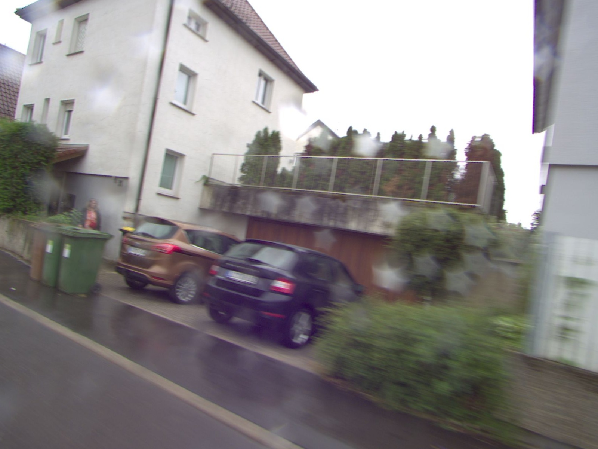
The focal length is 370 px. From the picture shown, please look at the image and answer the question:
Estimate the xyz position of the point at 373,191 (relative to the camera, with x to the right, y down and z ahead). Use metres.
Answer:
(1.99, -0.84, 9.94)

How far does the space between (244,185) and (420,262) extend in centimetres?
694

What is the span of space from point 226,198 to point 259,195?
133cm

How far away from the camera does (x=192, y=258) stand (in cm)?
712

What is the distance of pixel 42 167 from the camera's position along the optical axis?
902 cm

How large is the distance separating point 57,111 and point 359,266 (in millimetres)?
11470

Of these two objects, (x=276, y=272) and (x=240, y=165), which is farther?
(x=240, y=165)

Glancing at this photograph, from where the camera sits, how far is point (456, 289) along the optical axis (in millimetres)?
5751

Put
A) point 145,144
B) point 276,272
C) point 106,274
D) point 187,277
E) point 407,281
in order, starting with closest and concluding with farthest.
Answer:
point 276,272 → point 407,281 → point 187,277 → point 106,274 → point 145,144

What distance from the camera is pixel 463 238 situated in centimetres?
546

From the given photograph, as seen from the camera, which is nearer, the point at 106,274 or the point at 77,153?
the point at 106,274

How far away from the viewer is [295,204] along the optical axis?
10290 millimetres

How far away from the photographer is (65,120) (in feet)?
41.8

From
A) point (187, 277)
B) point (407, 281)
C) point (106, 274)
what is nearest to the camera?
point (407, 281)

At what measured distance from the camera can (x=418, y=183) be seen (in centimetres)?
950

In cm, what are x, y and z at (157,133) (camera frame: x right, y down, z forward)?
(-410, -253, 1067)

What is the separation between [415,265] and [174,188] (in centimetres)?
843

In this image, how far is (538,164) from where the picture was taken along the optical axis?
5.29 m

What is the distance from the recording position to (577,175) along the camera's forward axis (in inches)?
195

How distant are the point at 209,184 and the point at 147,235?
5.53 meters

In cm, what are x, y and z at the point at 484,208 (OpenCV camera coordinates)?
(420, -34, 845)

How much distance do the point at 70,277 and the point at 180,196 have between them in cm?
594
